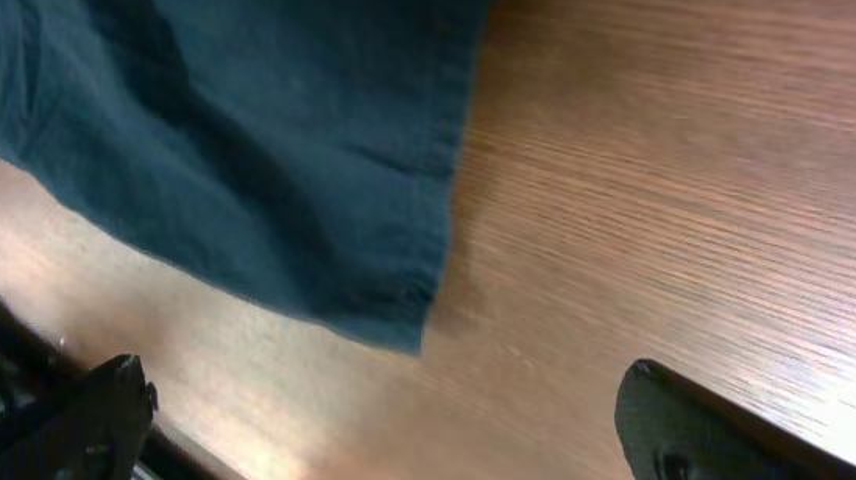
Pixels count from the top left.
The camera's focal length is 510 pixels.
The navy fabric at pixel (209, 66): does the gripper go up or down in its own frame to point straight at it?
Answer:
Move up.
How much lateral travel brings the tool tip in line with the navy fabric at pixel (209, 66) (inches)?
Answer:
2.8 inches to the left, more or less.
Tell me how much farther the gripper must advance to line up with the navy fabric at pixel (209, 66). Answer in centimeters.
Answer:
13.5 centimeters along the approach axis.
